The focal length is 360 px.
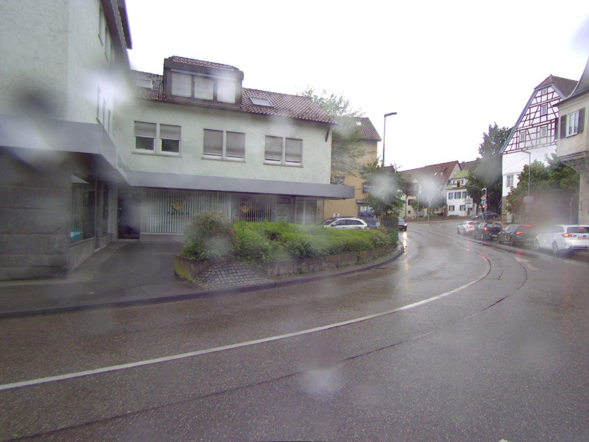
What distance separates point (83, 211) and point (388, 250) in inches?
587

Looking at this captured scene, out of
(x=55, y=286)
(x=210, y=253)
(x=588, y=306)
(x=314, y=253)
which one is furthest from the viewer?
(x=314, y=253)

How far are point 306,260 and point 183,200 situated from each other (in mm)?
9568

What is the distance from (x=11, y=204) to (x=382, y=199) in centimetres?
1473

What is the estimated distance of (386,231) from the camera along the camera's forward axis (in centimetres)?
1801

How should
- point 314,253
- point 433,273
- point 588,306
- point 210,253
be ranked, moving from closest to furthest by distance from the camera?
1. point 588,306
2. point 210,253
3. point 433,273
4. point 314,253

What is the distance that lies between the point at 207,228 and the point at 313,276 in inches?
132

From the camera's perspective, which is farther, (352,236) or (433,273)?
(352,236)

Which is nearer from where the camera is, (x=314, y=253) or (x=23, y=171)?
(x=23, y=171)

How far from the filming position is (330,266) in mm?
12104

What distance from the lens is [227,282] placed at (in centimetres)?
902

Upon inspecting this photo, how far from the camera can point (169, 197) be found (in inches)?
712

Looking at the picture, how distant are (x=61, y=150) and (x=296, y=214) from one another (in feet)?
55.9

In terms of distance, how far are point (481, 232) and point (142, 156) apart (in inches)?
1091

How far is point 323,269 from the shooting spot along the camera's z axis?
11889mm

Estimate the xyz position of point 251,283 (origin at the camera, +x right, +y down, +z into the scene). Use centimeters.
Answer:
(-111, 156, 947)

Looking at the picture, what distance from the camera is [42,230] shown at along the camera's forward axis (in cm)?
859

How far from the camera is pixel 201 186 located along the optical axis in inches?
701

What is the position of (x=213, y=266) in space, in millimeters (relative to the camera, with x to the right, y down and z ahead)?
(-2060, 1123, 9245)

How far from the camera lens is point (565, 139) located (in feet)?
78.4

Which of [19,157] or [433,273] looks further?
[433,273]

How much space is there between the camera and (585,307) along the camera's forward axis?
654 centimetres

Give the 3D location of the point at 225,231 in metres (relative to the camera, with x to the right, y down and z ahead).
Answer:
(-1.85, 0.28, 9.74)
